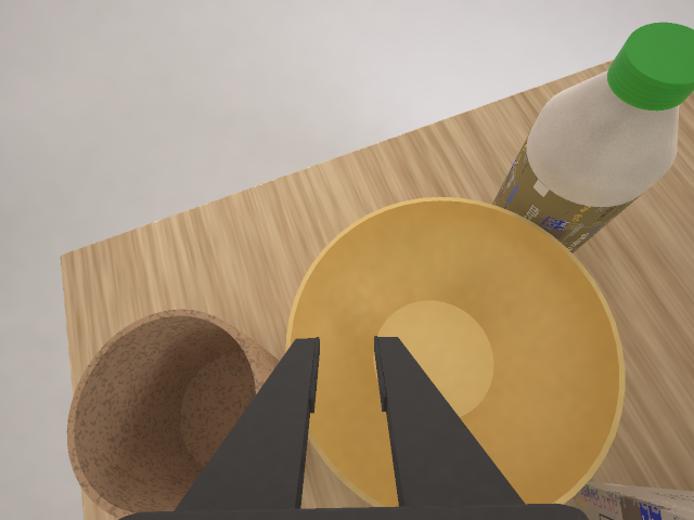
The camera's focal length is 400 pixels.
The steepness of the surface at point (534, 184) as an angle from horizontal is 90°.
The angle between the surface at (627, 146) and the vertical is 31°.
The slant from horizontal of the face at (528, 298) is 54°.
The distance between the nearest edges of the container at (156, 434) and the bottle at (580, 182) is 158 mm.
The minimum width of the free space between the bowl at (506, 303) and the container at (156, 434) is 5 mm.
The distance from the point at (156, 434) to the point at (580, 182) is 250 mm.
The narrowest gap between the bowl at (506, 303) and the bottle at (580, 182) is 4 mm.
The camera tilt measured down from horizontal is 68°.
